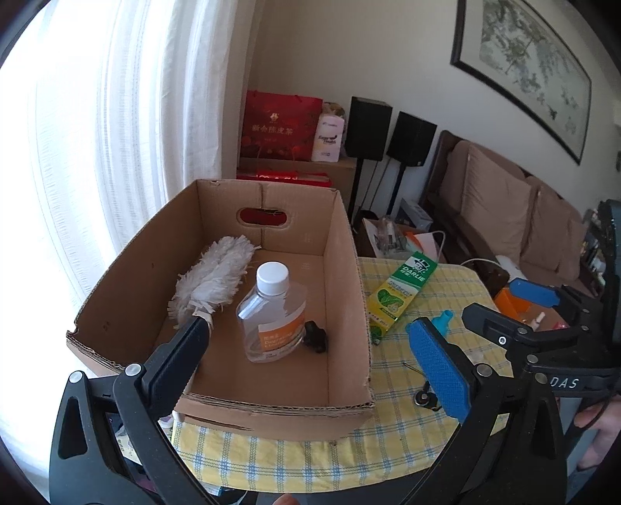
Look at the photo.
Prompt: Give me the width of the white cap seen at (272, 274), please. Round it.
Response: 1 inch

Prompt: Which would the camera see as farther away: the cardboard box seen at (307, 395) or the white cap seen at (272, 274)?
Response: the cardboard box

